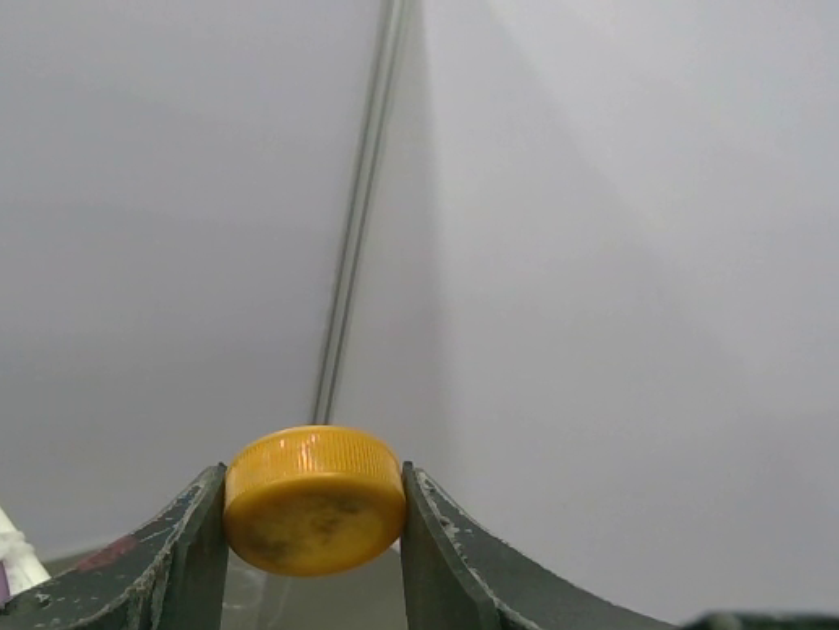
Set the gripper width for the orange cap located at column 312, row 499: how wide is it in cm?
Answer: 3.6 cm
